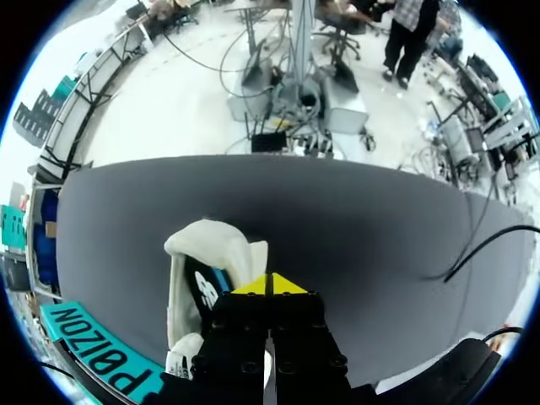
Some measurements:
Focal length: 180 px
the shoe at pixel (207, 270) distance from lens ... 0.127 meters
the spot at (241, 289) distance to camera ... 0.092 meters
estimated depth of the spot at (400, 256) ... 0.209 meters
